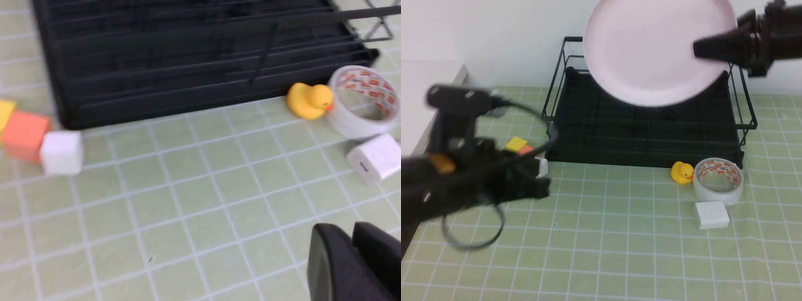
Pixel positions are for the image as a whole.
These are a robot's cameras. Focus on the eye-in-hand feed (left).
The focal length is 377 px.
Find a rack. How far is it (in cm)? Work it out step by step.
Position in the image: (188, 56)
Edge pixels: (47, 64), (372, 64)
Size in pixels = 372 - 47 = 325 px
Real size ≈ 42.3 cm
Depth = focal length * real size / size in pixels = 377 * 42.3 / 325 = 49.1 cm
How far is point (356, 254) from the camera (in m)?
0.091
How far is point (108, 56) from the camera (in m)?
0.454
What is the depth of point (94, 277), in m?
0.348
